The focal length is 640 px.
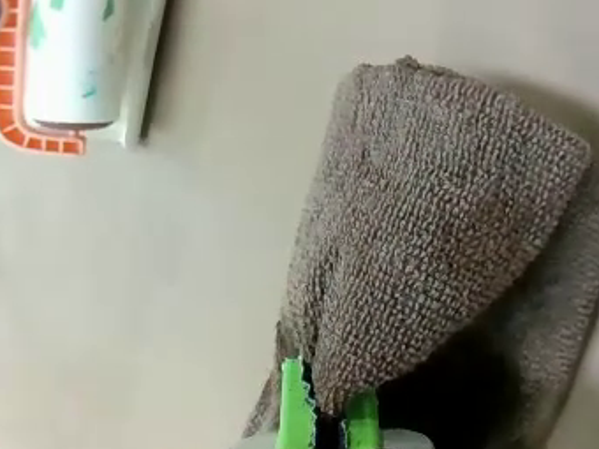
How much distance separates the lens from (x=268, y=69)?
247mm

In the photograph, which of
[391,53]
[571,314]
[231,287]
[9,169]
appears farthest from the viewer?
[9,169]

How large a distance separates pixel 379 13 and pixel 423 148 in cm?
9.7

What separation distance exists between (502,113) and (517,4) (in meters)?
0.07

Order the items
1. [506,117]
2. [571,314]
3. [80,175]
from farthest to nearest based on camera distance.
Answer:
[80,175], [571,314], [506,117]

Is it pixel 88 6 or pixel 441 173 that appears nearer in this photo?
pixel 441 173

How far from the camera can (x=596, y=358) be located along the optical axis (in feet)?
0.52

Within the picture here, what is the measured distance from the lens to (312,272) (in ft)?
0.45

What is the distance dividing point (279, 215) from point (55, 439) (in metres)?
0.27

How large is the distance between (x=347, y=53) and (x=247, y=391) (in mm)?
140

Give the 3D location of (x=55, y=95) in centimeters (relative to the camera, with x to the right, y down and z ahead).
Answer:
(-10.2, -5.5, 25.5)

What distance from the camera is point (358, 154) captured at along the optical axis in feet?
0.45

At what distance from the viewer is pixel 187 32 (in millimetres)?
283

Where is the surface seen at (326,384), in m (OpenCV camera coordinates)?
(0.006, 0.031, 0.124)

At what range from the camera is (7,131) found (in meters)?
0.28

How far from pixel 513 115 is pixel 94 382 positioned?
0.30 m

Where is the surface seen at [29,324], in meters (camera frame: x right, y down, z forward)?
(-0.190, 0.073, 0.424)

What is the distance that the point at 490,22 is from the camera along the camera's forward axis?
18.0 centimetres

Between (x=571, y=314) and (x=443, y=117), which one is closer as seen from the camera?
(x=443, y=117)

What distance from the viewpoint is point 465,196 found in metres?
0.12

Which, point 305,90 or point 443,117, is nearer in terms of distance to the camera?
point 443,117

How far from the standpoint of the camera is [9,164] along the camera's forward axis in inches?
17.51

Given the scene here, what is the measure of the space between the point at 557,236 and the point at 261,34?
0.487 feet
